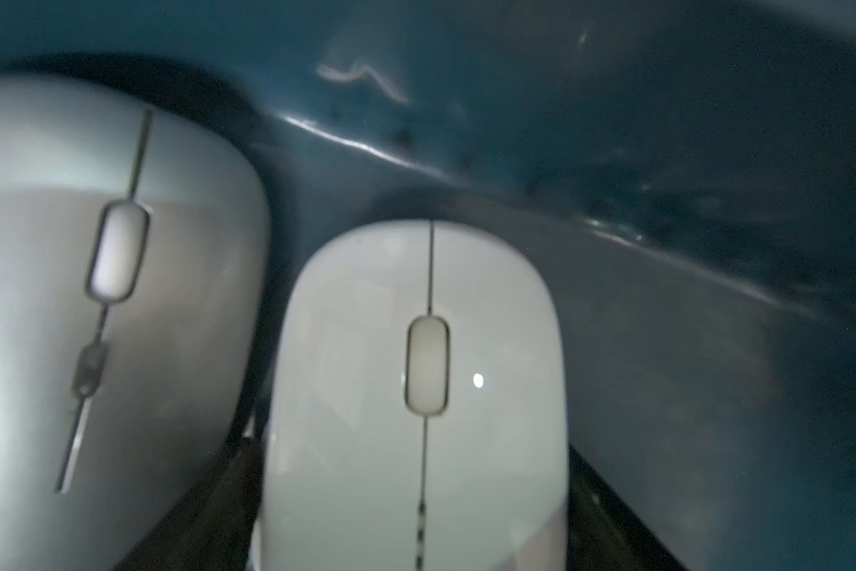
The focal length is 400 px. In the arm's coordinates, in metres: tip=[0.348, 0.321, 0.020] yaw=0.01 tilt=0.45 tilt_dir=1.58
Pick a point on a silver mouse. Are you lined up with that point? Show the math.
Silver mouse: at (40, 317)
Spot straight below the gripper: (404, 467)
Error right in the image ≈ -0.065 m
Error up in the image ≈ 0.037 m
Image right, in the arm's axes = (cos(yaw), sin(yaw)) = (cos(0.01), sin(0.01)) = (1.000, 0.010)
Image up, in the arm's axes = (-sin(yaw), cos(yaw)) = (-0.010, 1.000)
Move = error right × image right + error up × image up = -0.065 × (1.000, 0.010) + 0.037 × (-0.010, 1.000) = (-0.065, 0.036) m
Target = tip + move = (0.348, 0.321) + (-0.065, 0.036) = (0.283, 0.357) m
Distance to move = √((-0.065)² + 0.036²) = 0.074 m
Lined up (within 0.02 m)? 0.074 ≥ 0.02, so no
